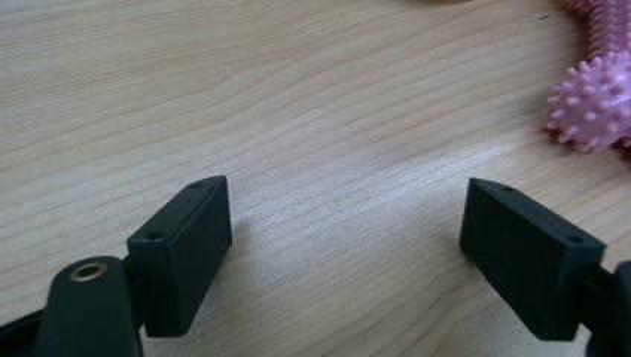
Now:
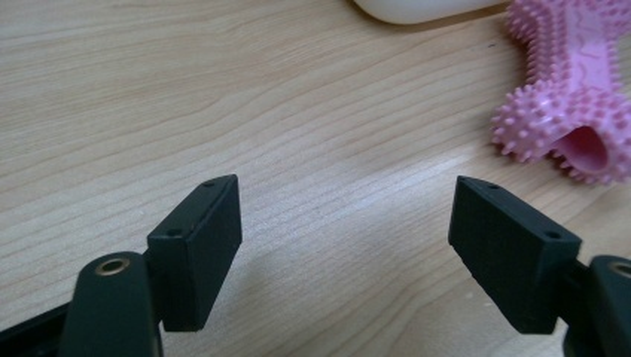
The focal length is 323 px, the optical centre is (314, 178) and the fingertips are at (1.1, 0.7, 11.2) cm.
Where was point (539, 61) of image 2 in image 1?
[609, 30]
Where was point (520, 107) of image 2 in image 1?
[587, 84]
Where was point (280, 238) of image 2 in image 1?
[294, 233]
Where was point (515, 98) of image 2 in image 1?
[581, 73]
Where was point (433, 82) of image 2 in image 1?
[474, 59]
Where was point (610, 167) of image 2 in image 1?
out of view
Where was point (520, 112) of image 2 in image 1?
[587, 89]
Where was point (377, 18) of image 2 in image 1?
out of view
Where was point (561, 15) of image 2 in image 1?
out of view
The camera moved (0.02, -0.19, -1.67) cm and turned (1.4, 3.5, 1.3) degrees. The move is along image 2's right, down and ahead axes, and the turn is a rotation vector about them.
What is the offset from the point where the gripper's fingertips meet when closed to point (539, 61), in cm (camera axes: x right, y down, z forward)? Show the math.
In image 1: (609, 30)
Lens distortion: small
Corrected for the turn = (609, 30) rotated by (-1.4, -3.5, -1.3) degrees = (569, 41)
Disparity in x = 569 - 539 = 30 px
Pixels from centre = 569 - 314 = 255 px
Depth = (focal length * move right - pixels from centre * move ahead) / disparity = (323 * 0.02 - 255 * (-1.67)) / 30 = (6.46 - (-425.85)) / 30 = 432.31 / 30 = 14.4 cm
Right of the camera ≈ 10.2 cm
Down from the camera ≈ -5.3 cm
Offset = (right, down, depth) - fingertips = (10.2, -5.3, 14.4) - (1.1, 0.7, 11.2) = (9.1, -6.0, 3.2) cm
Between the fingers? no
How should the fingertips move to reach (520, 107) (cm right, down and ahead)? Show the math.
In image 1: (587, 84)
Lens distortion: small
Corrected for the turn = (587, 84) rotated by (-1.4, -3.5, -1.3) degrees = (551, 91)
Disparity in x = 551 - 520 = 31 px
Pixels from centre = 551 - 314 = 237 px
Depth = (focal length * move right - pixels from centre * move ahead) / disparity = (323 * 0.02 - 237 * (-1.67)) / 31 = (6.46 - (-395.79)) / 31 = 402.25 / 31 = 13.0 cm
Right of the camera = (x - centre x) * depth / focal length = (520 - 314) * 13.0 / 323 = 8.3 cm
Down from the camera = (y - centre y) * depth / focal length = (107 - 178) * 13.0 / 323 = -2.9 cm
Offset = (right, down, depth) - fingertips = (8.3, -2.9, 13.0) - (1.1, 0.7, 11.2) = (7.2, -3.6, 1.8) cm
Between the fingers? no
